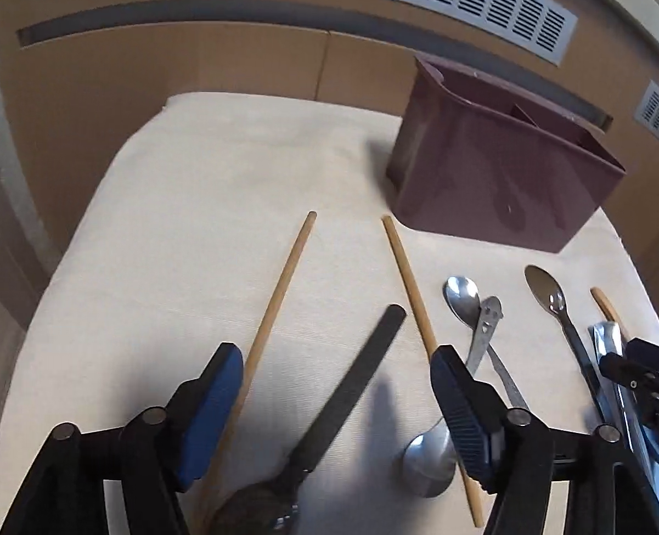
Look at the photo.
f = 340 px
The spot at pixel (69, 310) sits 0.147 meters from the camera.
When the spot at pixel (248, 294) and the spot at pixel (159, 148) are compared by camera distance, the farther is the spot at pixel (159, 148).
The depth of the spot at pixel (519, 106) is 0.224 meters.
Taking depth into account, the spot at pixel (519, 106) and the spot at pixel (366, 38) are 0.184 meters apart.
The spot at pixel (366, 38) is at a depth of 0.305 meters.
The spot at pixel (149, 371) sits 0.139 meters from the camera.
Straight-line distance, the spot at pixel (149, 371) to the spot at pixel (159, 148): 0.196 meters.
